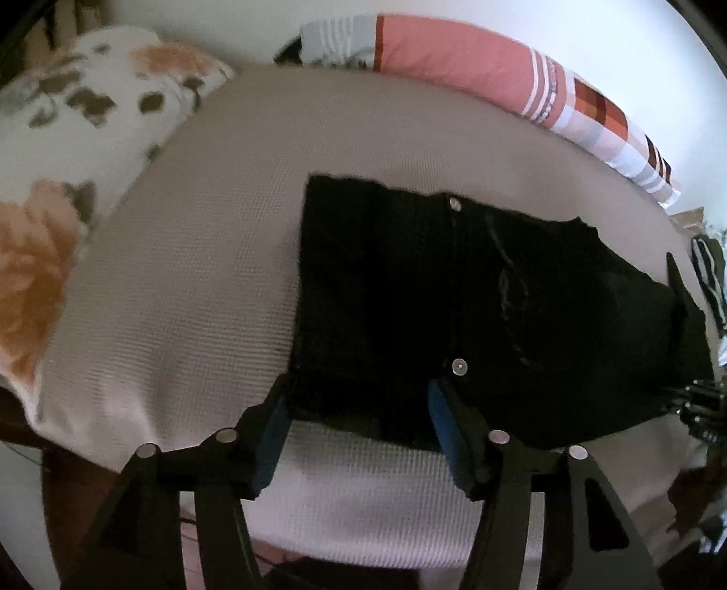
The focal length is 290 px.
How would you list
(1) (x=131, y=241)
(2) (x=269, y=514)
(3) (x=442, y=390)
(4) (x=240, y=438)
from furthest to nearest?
(1) (x=131, y=241)
(2) (x=269, y=514)
(3) (x=442, y=390)
(4) (x=240, y=438)

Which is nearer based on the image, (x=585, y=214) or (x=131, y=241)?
(x=131, y=241)

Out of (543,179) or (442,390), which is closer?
(442,390)

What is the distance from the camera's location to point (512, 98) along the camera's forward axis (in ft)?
1.277

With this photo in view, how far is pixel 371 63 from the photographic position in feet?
1.295

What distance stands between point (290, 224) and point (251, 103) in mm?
249

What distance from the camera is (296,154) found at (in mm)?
264

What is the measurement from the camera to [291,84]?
351mm

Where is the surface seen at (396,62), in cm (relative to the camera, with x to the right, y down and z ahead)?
(6.0, -41.6, 38.5)

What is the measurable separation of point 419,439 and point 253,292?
0.143 metres

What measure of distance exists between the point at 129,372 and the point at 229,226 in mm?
141

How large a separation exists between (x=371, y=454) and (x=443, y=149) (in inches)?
12.69

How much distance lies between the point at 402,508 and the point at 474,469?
107 mm

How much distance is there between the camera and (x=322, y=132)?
0.288 m

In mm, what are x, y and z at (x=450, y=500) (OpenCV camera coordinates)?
(54, 126, 138)

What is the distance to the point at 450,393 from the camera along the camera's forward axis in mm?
98

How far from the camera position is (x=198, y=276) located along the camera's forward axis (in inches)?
7.50

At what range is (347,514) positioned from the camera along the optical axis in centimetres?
13.1

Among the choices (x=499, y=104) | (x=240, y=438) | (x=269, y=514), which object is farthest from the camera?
(x=499, y=104)

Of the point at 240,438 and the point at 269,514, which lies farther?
the point at 269,514

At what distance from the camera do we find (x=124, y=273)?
180mm

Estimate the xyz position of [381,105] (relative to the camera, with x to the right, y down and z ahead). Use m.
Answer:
(0.026, -0.266, 0.339)
